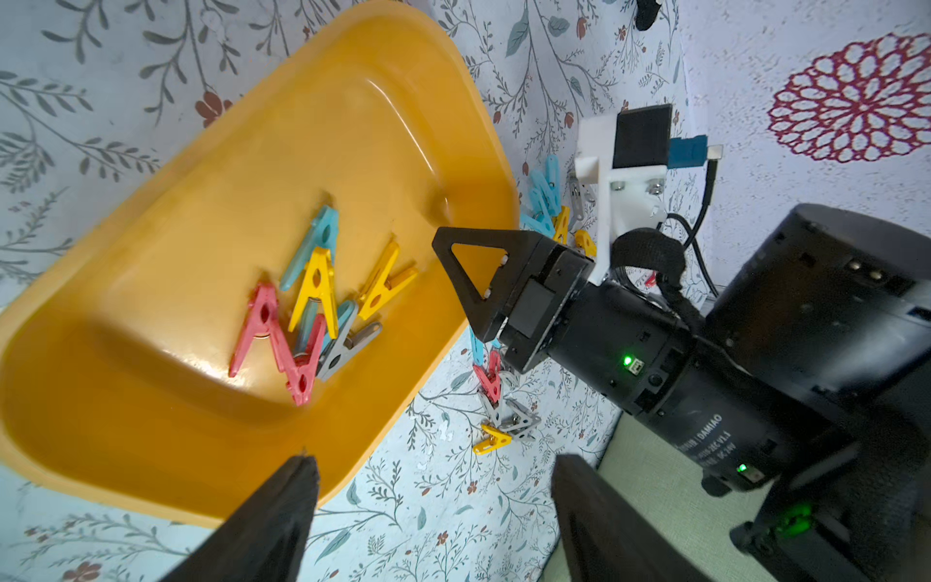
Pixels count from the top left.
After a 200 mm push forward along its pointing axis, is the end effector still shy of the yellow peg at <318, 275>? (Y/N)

N

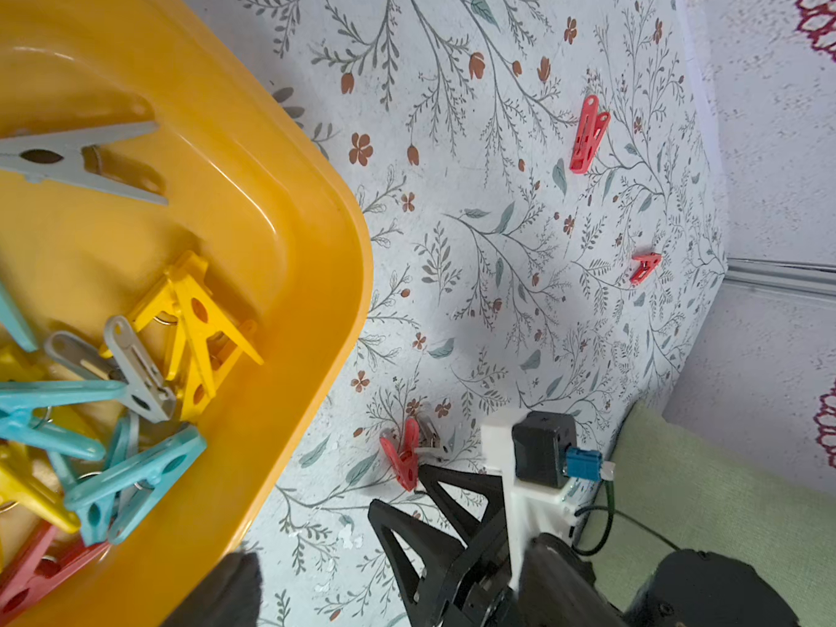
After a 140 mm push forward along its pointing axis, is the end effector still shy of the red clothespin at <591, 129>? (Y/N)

Y

